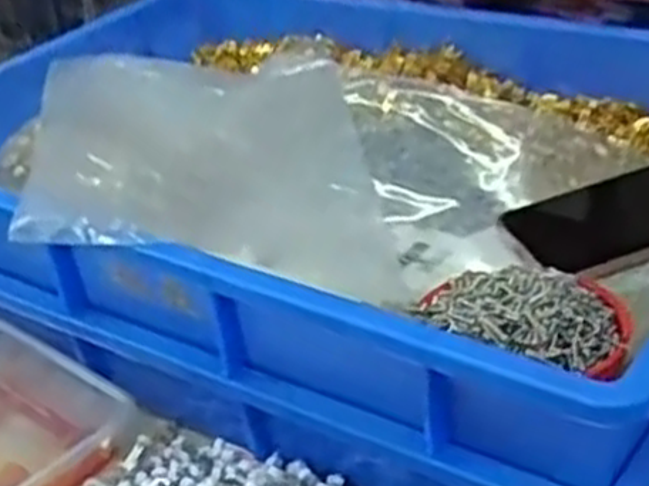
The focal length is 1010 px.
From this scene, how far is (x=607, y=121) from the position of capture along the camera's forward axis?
0.671 meters

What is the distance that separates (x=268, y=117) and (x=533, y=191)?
0.589ft

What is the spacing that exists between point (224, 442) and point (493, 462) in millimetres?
187

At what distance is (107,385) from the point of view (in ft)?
1.960

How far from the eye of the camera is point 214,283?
484mm

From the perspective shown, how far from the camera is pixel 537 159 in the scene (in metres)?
0.659

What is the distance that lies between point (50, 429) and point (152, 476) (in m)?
0.098

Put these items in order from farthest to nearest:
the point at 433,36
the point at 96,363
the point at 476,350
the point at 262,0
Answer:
1. the point at 262,0
2. the point at 433,36
3. the point at 96,363
4. the point at 476,350

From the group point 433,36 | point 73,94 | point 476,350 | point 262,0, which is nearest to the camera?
point 476,350

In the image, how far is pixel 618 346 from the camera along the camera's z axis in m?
0.453

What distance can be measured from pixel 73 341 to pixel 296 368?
0.565 feet

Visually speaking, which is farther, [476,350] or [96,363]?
[96,363]

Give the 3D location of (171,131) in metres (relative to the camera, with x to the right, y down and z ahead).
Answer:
(-0.097, -0.070, 0.649)

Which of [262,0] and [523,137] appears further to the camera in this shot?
[262,0]

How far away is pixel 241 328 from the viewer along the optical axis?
51.2 centimetres

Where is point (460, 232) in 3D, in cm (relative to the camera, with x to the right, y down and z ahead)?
(8.5, -0.6, 63.1)

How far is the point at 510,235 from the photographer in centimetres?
61.0

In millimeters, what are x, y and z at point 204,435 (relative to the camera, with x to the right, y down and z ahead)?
(-72, 116, 595)

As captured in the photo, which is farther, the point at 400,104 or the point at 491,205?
the point at 400,104

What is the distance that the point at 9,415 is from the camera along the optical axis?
62.5cm

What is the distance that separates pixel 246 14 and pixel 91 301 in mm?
371

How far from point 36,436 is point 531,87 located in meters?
0.408

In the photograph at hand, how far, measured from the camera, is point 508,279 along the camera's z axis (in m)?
0.489
